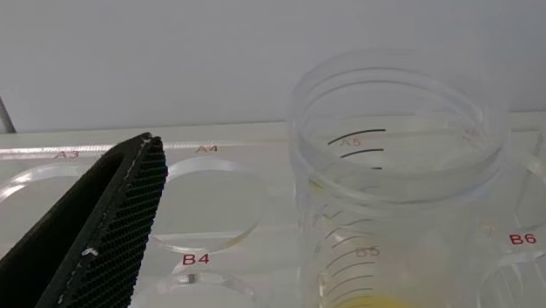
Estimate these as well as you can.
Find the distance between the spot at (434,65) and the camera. That's 256 mm.
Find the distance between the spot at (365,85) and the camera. That's 262 mm.
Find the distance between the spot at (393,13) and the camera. That's 239 mm.
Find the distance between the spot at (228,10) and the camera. That's 238 mm.
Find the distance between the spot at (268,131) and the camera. That's 267 mm.
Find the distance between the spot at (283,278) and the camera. That's 196 mm.
